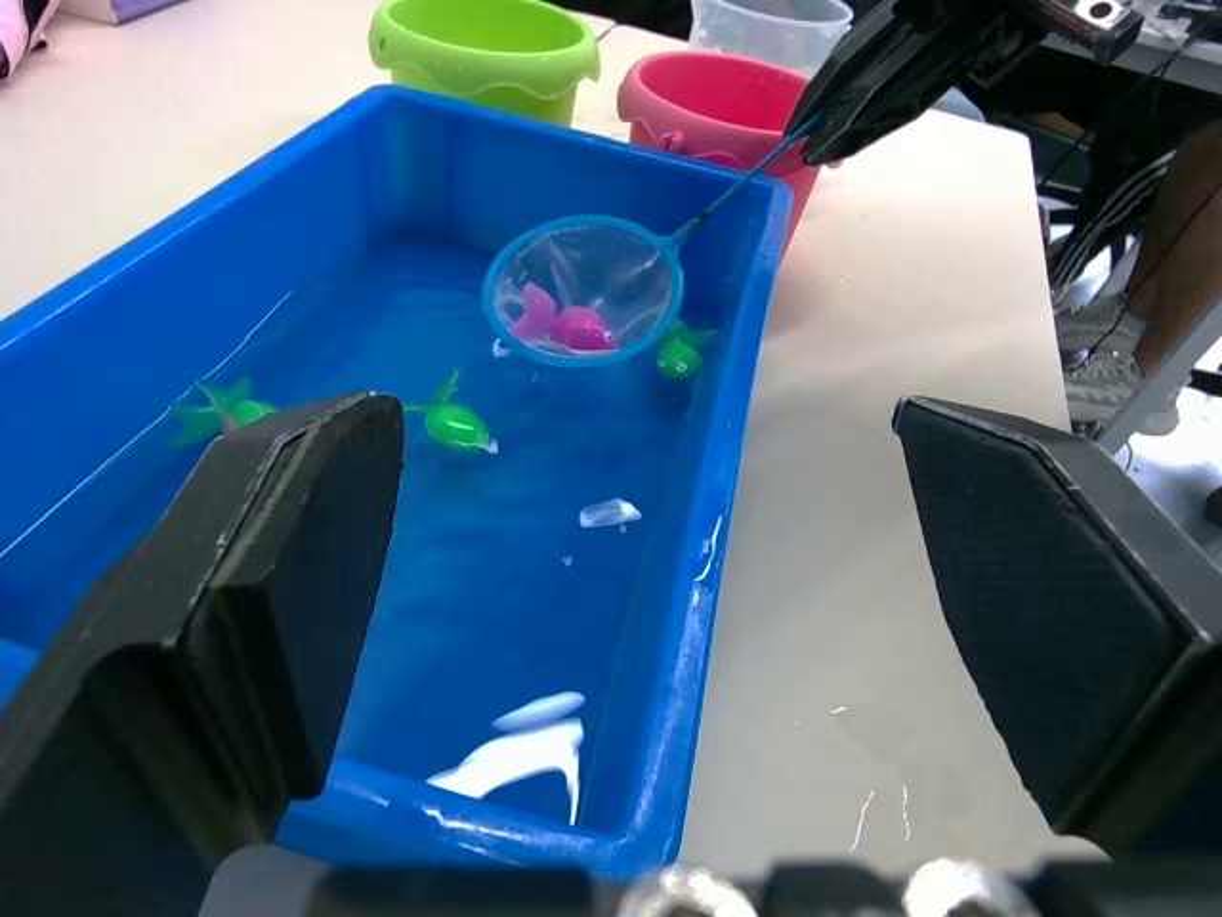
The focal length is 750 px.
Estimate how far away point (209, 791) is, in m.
0.062
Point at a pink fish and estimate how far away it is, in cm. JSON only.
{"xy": [579, 329], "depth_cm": 28.0}
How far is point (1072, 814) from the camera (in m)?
0.068
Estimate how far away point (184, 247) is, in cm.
24.0
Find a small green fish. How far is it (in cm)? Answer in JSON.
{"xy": [680, 358], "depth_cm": 31.3}
